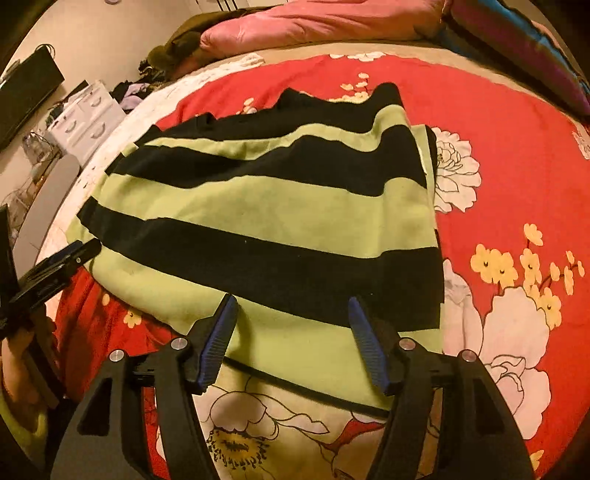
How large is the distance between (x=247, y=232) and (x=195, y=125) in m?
0.235

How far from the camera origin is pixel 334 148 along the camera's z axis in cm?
14.7

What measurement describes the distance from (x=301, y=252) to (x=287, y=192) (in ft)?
0.130

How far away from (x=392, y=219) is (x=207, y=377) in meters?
0.116

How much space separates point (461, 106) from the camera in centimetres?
18.4

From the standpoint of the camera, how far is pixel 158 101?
554 mm

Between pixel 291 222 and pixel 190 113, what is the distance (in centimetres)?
32.6

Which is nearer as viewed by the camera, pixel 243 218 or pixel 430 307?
pixel 430 307

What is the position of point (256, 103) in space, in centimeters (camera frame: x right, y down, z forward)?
(-5.2, -20.0, 27.7)

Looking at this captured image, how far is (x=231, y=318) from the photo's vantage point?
0.104 metres

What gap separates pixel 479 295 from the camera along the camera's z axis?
0.326 ft

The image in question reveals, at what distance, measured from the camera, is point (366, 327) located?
8.6 cm

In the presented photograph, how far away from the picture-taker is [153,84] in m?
1.290

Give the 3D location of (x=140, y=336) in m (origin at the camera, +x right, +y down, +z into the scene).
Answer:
(-0.129, 0.079, 0.147)

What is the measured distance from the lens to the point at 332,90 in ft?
0.824

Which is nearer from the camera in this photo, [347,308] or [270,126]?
[347,308]

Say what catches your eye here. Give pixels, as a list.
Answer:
- red floral blanket (516, 155)
